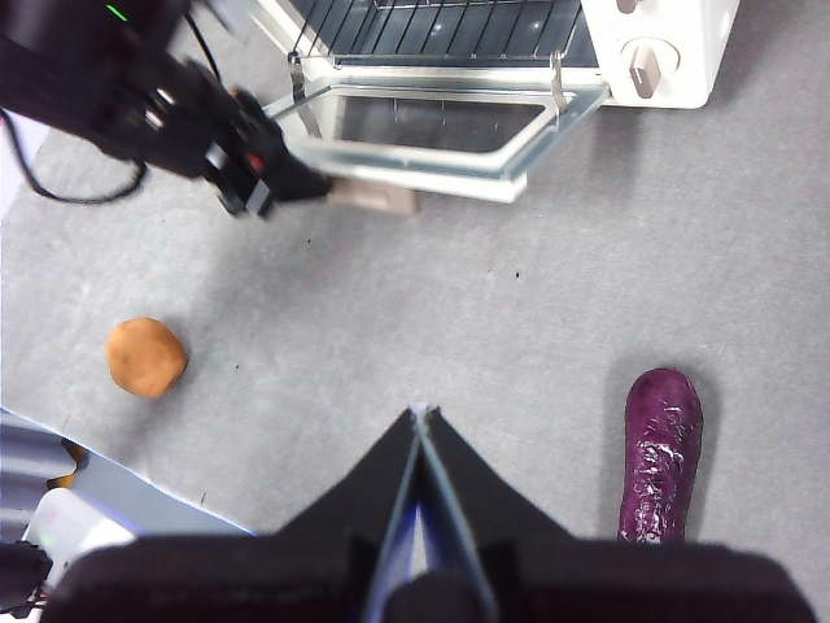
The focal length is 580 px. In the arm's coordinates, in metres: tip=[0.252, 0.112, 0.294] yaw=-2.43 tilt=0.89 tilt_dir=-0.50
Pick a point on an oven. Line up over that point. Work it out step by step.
Oven: at (649, 44)
Going straight down, the gripper lands at: (603, 531)
Gap right in the picture ≈ 0.076 m
Gap up in the picture ≈ 0.274 m
Picture right, in the arm's axes = (cos(yaw), sin(yaw)) = (cos(-2.43), sin(-2.43)) = (-0.757, -0.653)
Picture up, in the arm's axes = (-sin(yaw), cos(yaw)) = (0.653, -0.757)
Move = gap right * picture right + gap up * picture up = 0.076 * (-0.757, -0.653) + 0.274 * (0.653, -0.757) = (0.121, -0.257) m
Target = tip + move = (0.252, 0.112) + (0.121, -0.257) = (0.373, -0.145) m
Distance to move = sqrt(0.121^2 + (-0.257)^2) = 0.284 m
Lined up before moving (within 0.02 m)? 0.284 >= 0.02, so no
